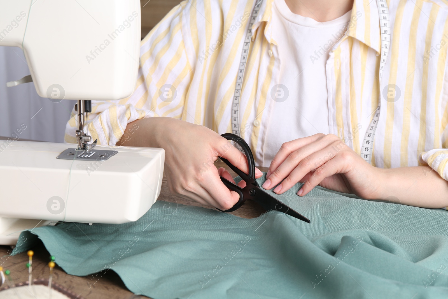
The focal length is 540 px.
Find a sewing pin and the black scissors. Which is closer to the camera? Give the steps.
Sewing pin: pixel (30, 266), depth ≈ 61.7 cm
Black scissors: pixel (253, 184), depth ≈ 77.6 cm
Compare the depths: 61.7 < 77.6
Answer: sewing pin
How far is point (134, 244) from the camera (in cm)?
68.5
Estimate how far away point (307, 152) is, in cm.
81.8
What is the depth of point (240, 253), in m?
0.669
